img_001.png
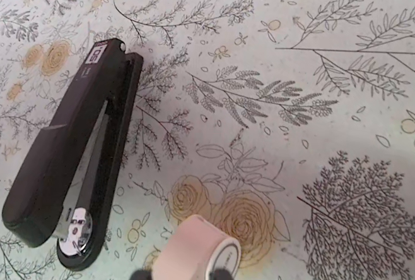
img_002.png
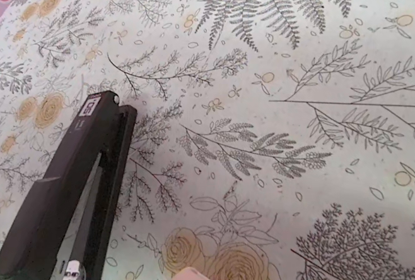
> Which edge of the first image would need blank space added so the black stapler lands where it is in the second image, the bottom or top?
top
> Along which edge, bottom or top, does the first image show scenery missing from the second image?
bottom
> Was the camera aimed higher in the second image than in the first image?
yes
